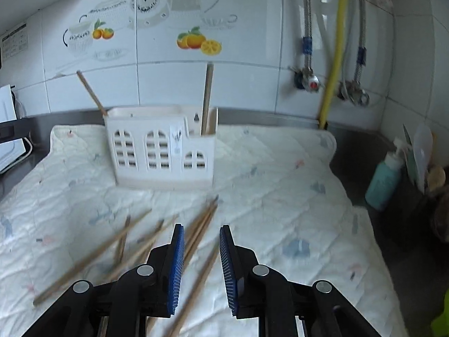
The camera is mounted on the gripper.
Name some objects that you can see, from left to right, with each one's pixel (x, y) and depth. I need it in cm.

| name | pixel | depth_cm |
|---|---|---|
| wooden chopstick | [83, 263] | 24.2 |
| wooden chopstick | [119, 254] | 26.1 |
| wooden chopstick | [143, 246] | 27.7 |
| white plastic basket | [155, 147] | 34.3 |
| wooden chopstick | [199, 227] | 30.6 |

